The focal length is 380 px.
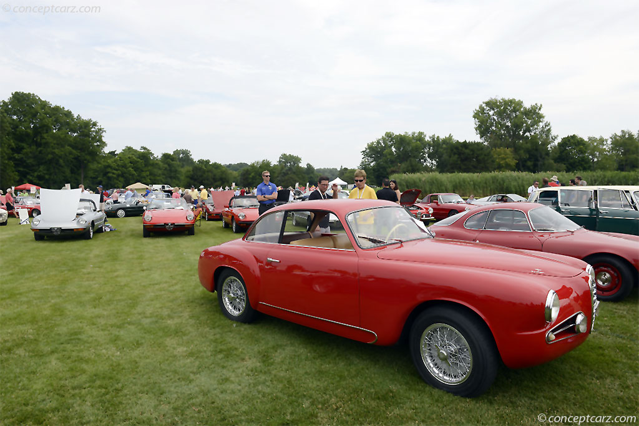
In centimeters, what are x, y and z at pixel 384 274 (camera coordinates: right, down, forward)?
(59, 55, 339)

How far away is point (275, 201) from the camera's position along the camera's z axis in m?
10.6

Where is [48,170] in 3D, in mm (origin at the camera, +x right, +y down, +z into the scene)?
(-42780, -6695, 59594)

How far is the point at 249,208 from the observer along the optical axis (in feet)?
47.8

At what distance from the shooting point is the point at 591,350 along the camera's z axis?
12.8 ft

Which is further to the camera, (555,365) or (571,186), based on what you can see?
(571,186)

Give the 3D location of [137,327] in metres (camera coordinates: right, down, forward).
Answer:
(-2.31, 1.46, 4.79)

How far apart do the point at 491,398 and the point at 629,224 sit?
706 centimetres

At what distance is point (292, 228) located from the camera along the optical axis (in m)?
4.62

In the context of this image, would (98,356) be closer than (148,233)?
Yes

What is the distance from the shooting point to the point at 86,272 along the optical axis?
304 inches

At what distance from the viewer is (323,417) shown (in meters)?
2.88

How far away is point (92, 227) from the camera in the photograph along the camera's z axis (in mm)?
12859

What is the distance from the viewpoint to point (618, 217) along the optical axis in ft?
26.1

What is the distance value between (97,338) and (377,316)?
132 inches

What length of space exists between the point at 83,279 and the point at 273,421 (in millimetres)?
6031

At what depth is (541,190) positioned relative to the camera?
367 inches

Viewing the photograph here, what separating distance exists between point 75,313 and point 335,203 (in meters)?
4.02

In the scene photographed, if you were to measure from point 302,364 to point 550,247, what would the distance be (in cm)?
421

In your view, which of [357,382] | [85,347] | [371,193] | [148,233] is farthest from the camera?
[148,233]

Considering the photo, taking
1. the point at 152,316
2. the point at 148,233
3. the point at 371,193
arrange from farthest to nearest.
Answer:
the point at 148,233 → the point at 371,193 → the point at 152,316

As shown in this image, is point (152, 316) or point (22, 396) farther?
point (152, 316)

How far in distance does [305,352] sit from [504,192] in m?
34.8
